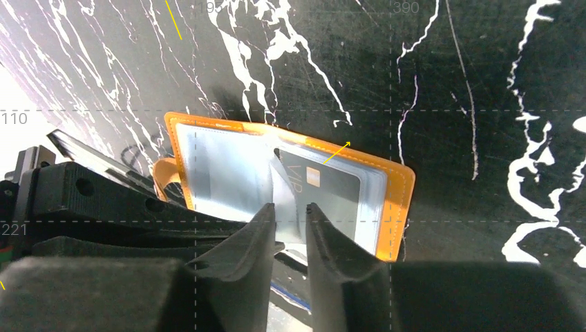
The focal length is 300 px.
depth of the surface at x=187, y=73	0.190 m
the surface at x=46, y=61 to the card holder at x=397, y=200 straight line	0.417 m
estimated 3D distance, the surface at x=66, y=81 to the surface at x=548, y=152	0.437 m
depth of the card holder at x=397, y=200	0.145 m
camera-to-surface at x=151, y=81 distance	0.224 m
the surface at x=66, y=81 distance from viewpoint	0.345 m
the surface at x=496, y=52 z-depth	0.089 m
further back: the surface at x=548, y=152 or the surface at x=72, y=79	The surface at x=72, y=79
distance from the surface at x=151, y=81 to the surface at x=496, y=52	0.217 m
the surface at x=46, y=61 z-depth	0.345 m
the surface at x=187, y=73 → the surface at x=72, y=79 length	0.230 m
